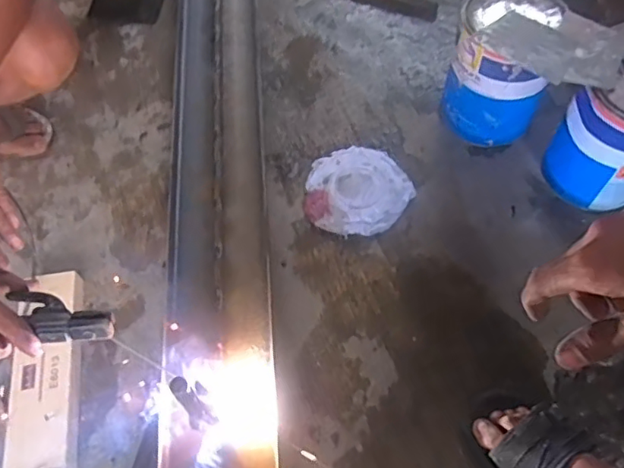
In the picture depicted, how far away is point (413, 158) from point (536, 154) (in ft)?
0.691

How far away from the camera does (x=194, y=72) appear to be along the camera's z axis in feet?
3.373

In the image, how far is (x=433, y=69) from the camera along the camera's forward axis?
1.043 metres

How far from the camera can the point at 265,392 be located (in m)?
0.734

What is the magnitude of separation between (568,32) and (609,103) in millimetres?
134

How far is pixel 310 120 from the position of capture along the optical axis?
1.020 metres

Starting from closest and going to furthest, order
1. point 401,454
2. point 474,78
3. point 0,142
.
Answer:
point 401,454 < point 474,78 < point 0,142

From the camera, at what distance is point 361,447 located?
736mm

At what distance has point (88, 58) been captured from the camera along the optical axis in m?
1.077

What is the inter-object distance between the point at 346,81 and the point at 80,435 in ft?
2.438

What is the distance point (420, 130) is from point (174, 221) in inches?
17.78

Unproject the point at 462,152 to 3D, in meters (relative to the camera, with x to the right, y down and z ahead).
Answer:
(0.261, -0.140, 0.957)

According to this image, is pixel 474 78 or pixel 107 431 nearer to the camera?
pixel 107 431

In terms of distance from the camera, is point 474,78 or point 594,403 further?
point 474,78

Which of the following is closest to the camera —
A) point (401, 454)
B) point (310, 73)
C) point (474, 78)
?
point (401, 454)

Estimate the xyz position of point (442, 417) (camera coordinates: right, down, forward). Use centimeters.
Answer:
(18.1, 25.5, 75.3)

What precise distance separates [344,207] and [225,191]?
19.8cm

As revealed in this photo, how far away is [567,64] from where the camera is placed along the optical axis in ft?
2.522

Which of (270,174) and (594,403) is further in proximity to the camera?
(270,174)

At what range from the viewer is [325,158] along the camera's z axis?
93.7 cm

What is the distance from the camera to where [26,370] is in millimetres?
751

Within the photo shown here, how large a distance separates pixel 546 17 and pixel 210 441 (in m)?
0.758

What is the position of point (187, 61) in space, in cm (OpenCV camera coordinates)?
(-22.7, -31.5, 104.1)
